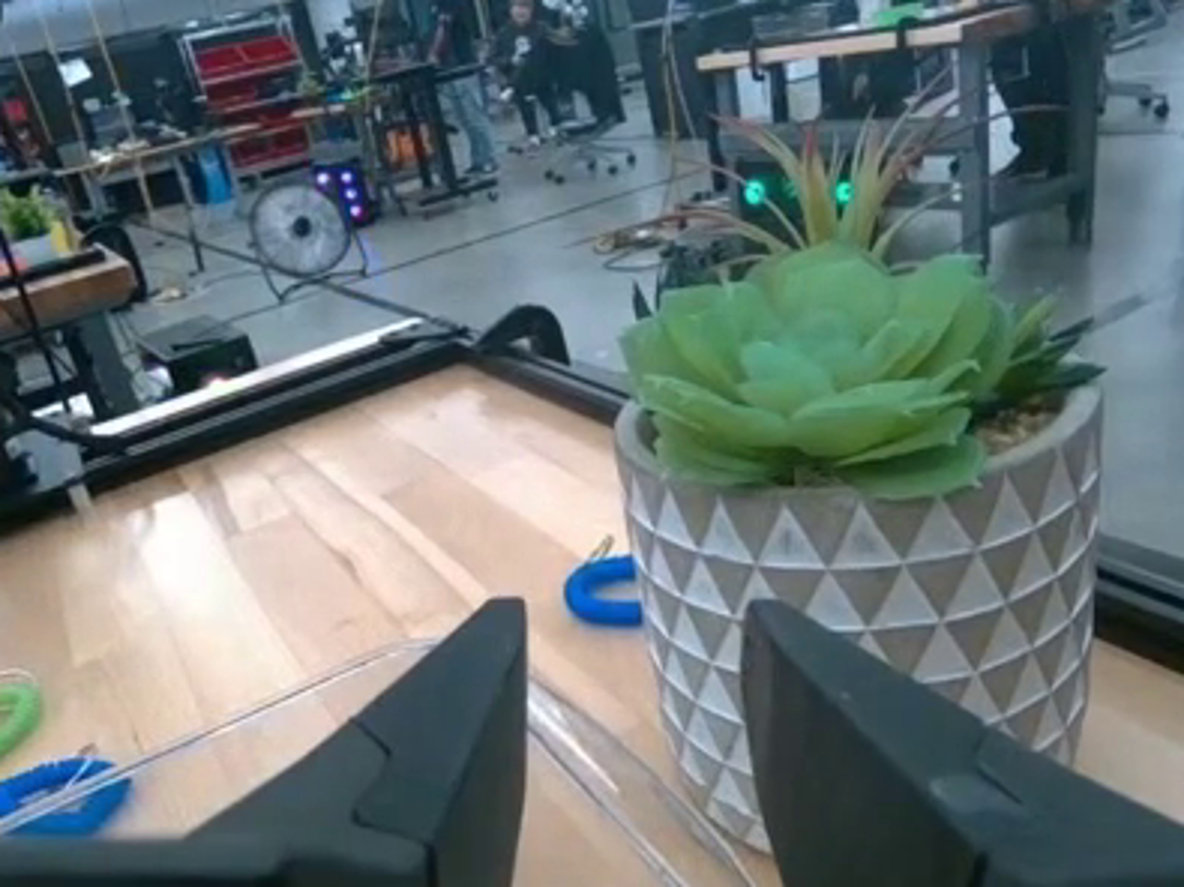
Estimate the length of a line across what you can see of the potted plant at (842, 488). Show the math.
True size ≈ 11.5 cm
Opposite edges: (624, 488), (1098, 488)
Size in pixels = 1098 - 624 = 474 px
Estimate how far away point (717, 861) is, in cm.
29.3
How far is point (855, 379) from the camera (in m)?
0.22
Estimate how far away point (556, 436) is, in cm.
63.6
